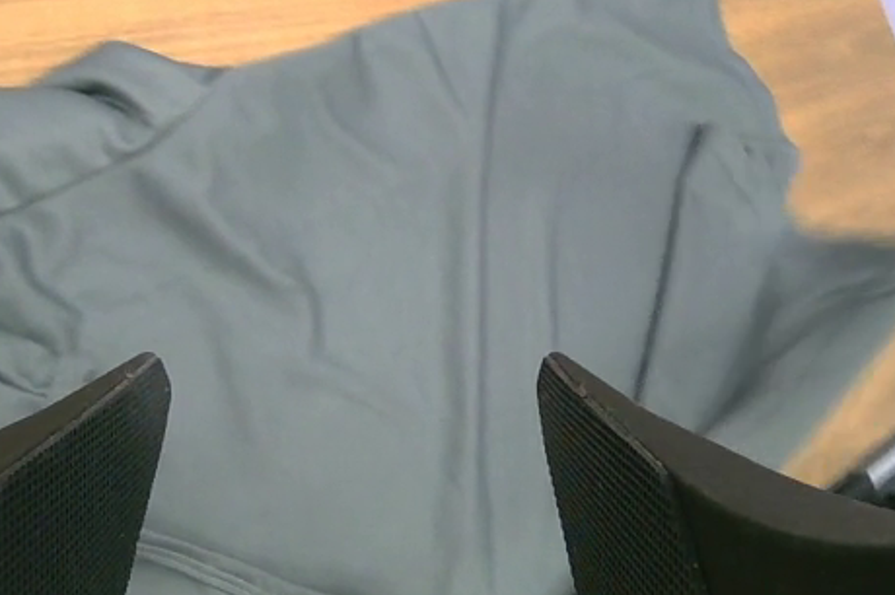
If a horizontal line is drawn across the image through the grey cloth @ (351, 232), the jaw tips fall below it.
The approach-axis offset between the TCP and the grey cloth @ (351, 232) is 16.3 cm.
